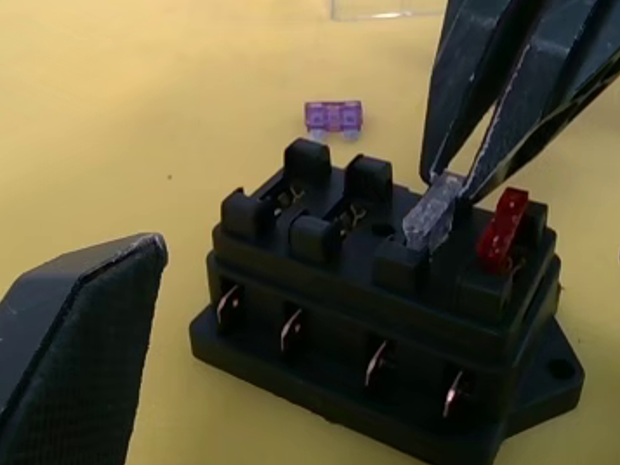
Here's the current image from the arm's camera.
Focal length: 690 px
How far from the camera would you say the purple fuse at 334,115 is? Roughly 223 mm
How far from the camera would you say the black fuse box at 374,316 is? Roughly 127 mm
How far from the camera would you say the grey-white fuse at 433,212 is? Roughly 129 mm
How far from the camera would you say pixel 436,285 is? Roughly 123 mm
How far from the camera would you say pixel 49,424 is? Roughly 66 mm
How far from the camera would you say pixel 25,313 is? Roughly 71 mm
